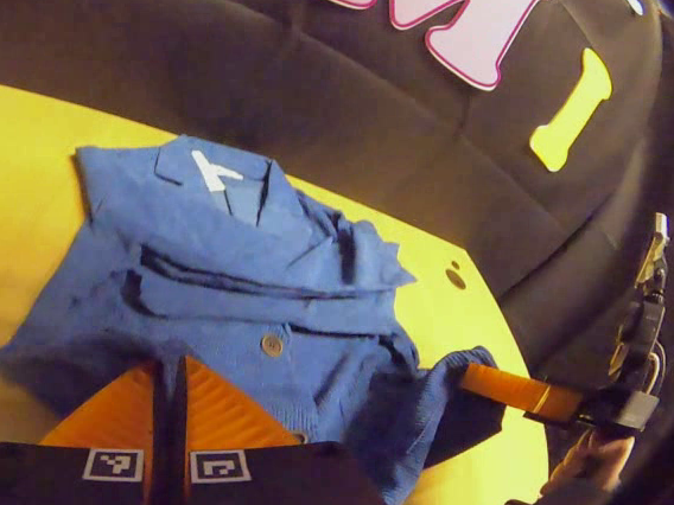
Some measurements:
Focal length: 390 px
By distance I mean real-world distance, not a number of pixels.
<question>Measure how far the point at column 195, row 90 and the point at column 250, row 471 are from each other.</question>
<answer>45.1 centimeters</answer>
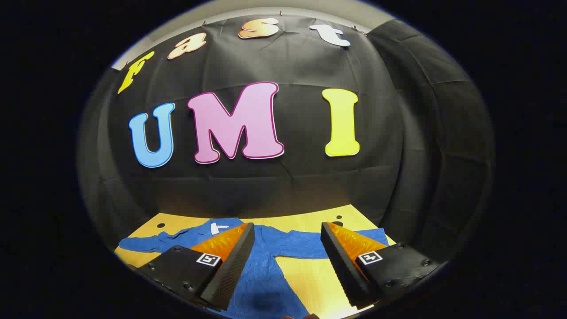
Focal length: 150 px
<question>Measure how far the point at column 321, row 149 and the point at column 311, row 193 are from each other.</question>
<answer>21.7 centimeters</answer>
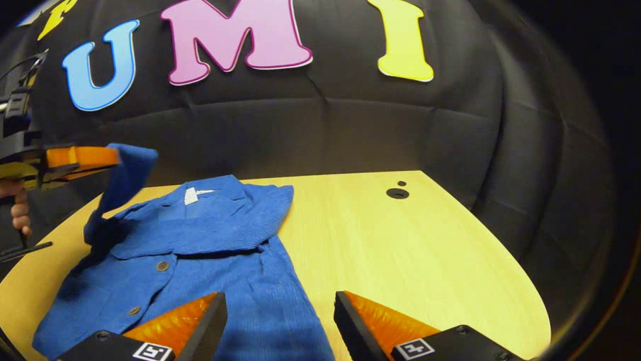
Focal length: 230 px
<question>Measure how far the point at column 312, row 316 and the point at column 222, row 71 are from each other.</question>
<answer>55.8 centimeters</answer>
